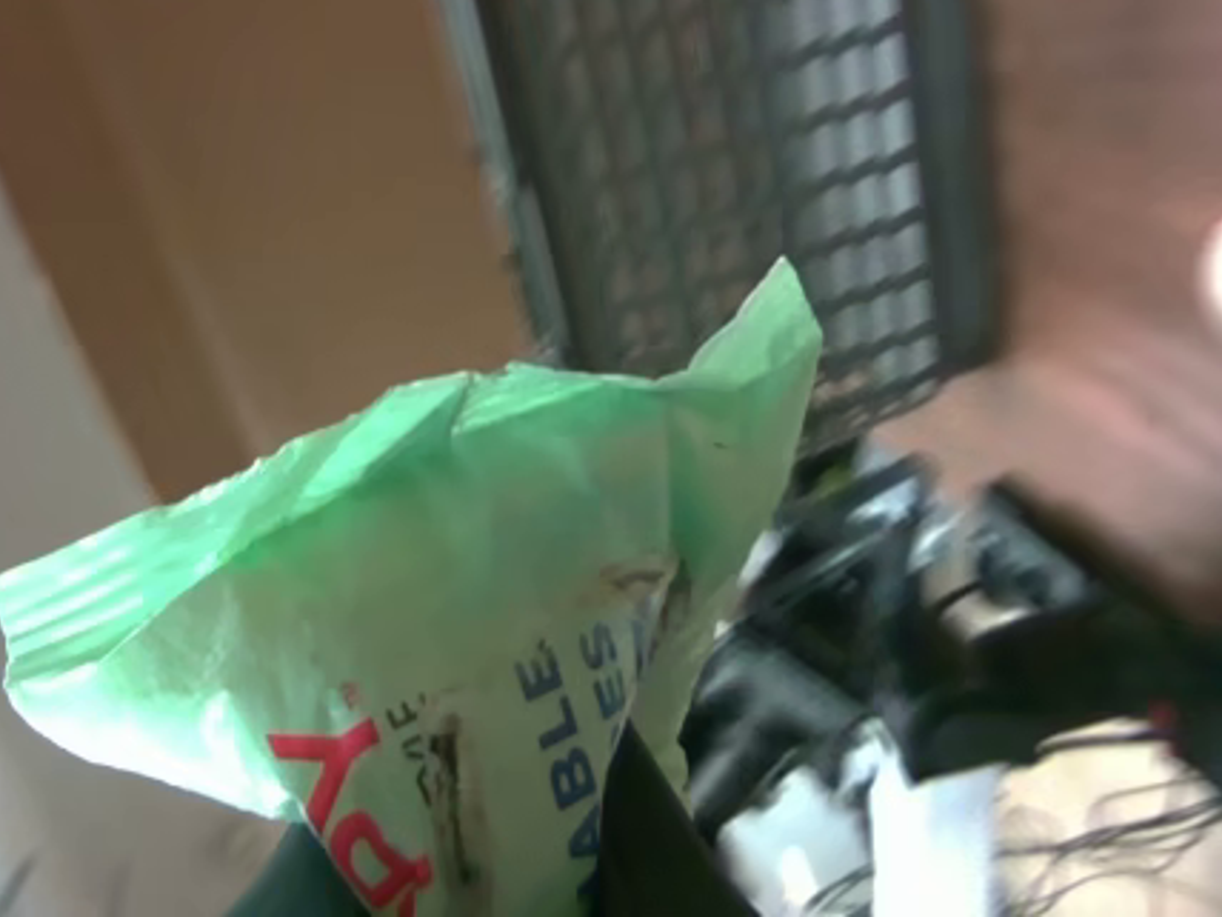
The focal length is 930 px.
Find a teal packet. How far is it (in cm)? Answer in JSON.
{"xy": [366, 644], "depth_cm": 7.1}
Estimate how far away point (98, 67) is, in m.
0.882
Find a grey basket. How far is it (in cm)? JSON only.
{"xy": [709, 35], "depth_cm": 49.5}
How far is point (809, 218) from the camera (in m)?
0.536
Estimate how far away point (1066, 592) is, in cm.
52.8
